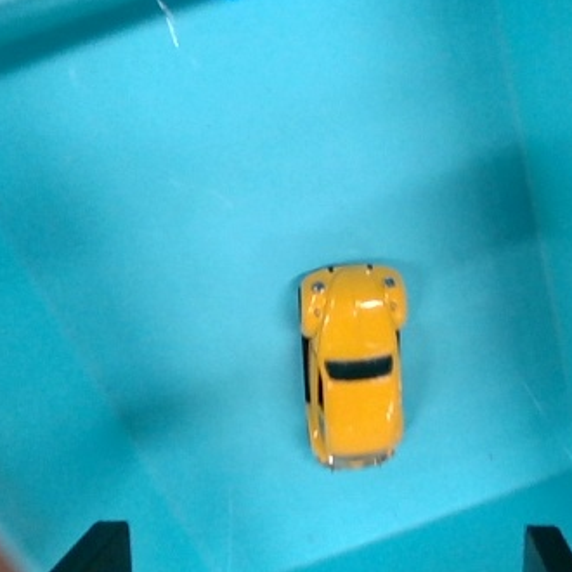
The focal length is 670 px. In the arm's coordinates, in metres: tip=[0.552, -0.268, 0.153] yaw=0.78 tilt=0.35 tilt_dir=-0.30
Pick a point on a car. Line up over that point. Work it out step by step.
Car: pixel (352, 304)
Spot straight below the gripper: (289, 276)
Gap right in the image ≈ 0.026 m
Gap up in the image ≈ -0.003 m
Image right, in the arm's axes = (cos(yaw), sin(yaw)) = (cos(0.78), sin(0.78)) = (0.711, 0.703)
Image up, in the arm's axes = (-sin(yaw), cos(yaw)) = (-0.703, 0.711)
Move = gap right * image right + gap up * image up = 0.026 * (0.711, 0.703) + (-0.003) * (-0.703, 0.711) = (0.021, 0.016) m
Target = tip + move = (0.552, -0.268) + (0.021, 0.016) = (0.573, -0.252) m
Length of the move = sqrt(0.021^2 + 0.016^2) = 0.026 m
Lined up to begin with (within 0.02 m)? 0.026 >= 0.02, so no
